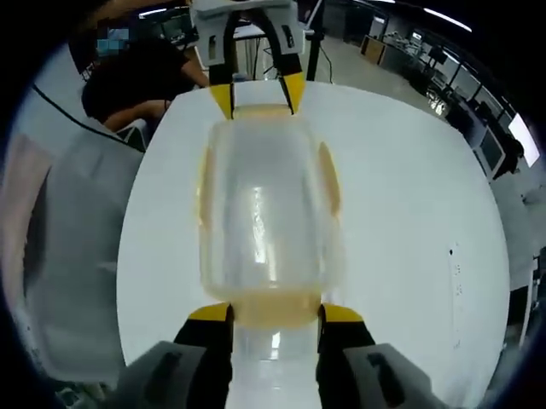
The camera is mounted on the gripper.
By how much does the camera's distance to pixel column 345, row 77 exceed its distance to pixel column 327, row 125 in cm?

153.5 centimetres

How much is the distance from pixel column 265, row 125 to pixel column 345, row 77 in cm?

273.4 centimetres

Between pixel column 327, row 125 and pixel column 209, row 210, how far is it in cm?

27.1 centimetres

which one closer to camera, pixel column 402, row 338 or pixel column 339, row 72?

pixel column 402, row 338

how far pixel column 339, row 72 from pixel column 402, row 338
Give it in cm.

306.3 centimetres

